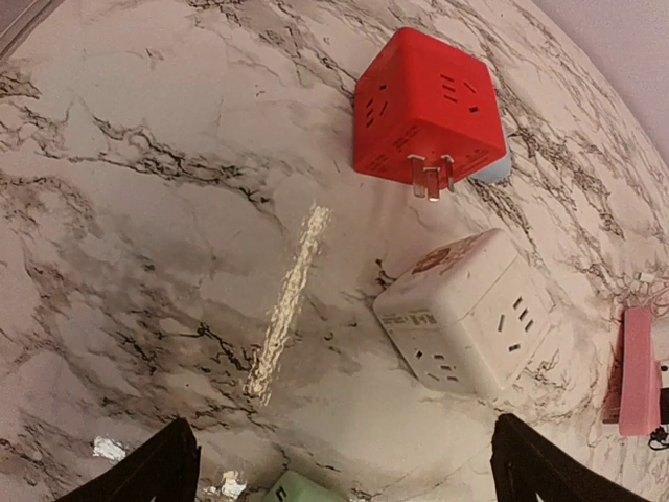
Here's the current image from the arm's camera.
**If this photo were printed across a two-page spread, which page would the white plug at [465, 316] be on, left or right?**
right

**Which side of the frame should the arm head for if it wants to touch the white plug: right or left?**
right

